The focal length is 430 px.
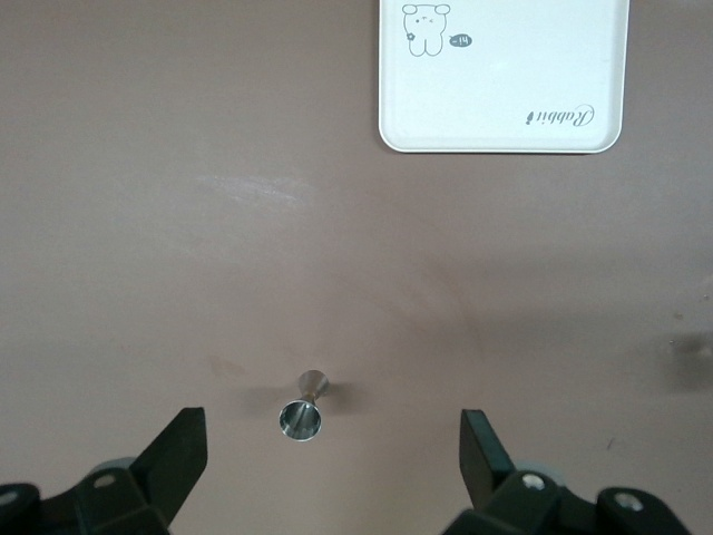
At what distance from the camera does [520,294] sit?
57.7 centimetres

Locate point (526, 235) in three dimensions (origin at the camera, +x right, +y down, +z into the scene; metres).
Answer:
(0.220, -0.048, 0.569)

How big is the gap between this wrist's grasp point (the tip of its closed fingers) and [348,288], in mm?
416

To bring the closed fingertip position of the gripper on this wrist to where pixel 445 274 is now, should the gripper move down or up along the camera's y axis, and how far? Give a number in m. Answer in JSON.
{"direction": "up", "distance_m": 0.059}

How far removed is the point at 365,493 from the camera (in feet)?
1.997

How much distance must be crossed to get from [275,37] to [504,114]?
0.306m

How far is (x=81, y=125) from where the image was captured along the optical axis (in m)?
0.557

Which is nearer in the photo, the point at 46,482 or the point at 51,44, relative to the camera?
the point at 51,44

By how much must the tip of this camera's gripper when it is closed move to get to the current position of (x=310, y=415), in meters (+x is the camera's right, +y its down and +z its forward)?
(-0.047, 0.101, 0.329)

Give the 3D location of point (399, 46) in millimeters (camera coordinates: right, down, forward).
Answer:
(50, -285, 542)

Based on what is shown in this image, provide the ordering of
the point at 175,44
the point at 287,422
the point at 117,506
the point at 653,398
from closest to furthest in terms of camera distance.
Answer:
the point at 117,506, the point at 287,422, the point at 175,44, the point at 653,398

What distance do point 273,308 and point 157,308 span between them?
0.518 feet

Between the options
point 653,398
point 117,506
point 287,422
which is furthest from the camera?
point 653,398

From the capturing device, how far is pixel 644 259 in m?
0.571

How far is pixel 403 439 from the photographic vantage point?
60.0cm

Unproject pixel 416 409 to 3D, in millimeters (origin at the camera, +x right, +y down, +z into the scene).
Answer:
(77, 189, 595)

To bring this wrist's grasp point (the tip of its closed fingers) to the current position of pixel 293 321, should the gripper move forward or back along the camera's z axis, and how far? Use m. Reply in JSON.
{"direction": "forward", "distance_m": 0.420}

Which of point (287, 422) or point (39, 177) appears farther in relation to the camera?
point (39, 177)

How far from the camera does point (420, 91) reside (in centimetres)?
54.7

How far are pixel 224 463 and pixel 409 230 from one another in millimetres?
416

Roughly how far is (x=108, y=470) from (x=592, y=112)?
622 mm

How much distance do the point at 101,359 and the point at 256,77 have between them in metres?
0.434

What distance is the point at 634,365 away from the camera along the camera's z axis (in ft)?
1.923

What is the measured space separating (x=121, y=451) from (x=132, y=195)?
1.177ft

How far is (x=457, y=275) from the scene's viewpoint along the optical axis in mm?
575

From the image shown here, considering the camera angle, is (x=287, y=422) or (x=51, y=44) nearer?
(x=287, y=422)

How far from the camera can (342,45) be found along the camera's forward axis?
54.5 centimetres
